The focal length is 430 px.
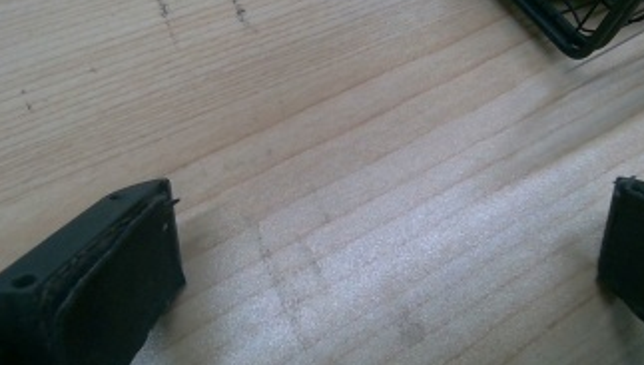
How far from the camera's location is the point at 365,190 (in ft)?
0.35

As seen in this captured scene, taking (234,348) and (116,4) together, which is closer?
(234,348)

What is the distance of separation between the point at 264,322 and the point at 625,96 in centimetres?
11.2

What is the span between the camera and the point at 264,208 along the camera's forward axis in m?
0.11

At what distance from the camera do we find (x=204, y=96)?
12.1cm

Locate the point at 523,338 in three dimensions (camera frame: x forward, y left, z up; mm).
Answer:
(90, -43, -33)

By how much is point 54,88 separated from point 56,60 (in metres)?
0.01

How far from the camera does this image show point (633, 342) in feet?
0.29

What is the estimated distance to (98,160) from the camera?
11.4cm

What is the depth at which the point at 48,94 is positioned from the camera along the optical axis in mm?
123

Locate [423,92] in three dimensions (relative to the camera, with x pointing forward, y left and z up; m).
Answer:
(0.118, -0.028, 0.025)

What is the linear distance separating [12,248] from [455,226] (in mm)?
104

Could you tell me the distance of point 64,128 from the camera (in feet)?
0.39

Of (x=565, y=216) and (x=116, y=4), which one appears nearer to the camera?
(x=565, y=216)

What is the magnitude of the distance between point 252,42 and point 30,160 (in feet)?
0.22

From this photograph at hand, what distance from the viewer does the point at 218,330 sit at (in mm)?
95

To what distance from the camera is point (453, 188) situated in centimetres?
10.6

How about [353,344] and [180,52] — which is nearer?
[353,344]

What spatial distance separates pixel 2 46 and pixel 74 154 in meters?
0.05

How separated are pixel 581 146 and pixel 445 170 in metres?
0.04

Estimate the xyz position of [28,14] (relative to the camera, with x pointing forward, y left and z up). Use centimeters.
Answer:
(13.7, 9.1, 5.2)
